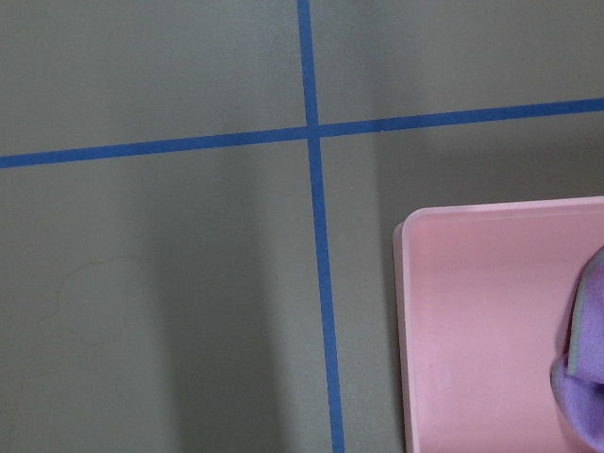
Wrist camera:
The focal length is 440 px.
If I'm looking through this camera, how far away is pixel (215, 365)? 14.3 in
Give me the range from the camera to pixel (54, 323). 14.6 in
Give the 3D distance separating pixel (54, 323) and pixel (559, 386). 16.3 in
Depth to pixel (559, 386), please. 13.4 in
